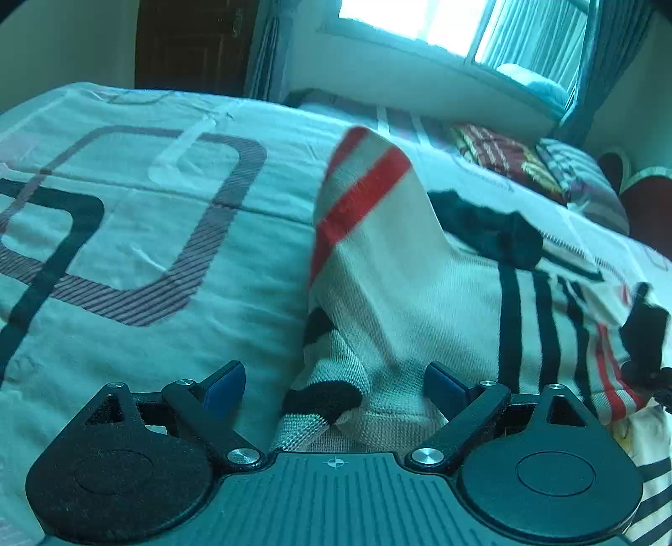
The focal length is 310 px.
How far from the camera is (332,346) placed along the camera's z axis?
0.142 m

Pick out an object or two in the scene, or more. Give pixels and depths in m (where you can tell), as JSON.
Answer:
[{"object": "patterned bedsheet", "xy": [139, 234], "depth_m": 0.197}, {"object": "window", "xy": [424, 21]}, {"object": "pillows", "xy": [524, 167], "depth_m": 1.152}]

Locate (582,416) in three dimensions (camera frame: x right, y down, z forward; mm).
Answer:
(75, 38, 68)

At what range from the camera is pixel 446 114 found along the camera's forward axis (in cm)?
158.0

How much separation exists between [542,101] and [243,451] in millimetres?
2310

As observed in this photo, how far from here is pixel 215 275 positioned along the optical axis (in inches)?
7.60

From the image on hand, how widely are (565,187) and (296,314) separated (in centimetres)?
164.5

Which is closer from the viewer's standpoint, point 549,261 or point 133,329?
point 133,329

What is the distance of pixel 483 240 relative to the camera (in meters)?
0.278

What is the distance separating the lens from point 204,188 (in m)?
0.246

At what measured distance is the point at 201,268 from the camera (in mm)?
194

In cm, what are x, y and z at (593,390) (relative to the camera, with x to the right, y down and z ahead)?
(19.7, 7.5, 17.2)

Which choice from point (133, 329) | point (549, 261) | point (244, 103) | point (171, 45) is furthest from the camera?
point (171, 45)

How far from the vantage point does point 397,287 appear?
17.6 centimetres

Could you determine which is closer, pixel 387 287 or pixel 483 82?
pixel 387 287

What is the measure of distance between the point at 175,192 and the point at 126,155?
0.105m

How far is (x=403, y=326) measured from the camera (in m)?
0.167

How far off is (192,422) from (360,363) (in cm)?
8.2
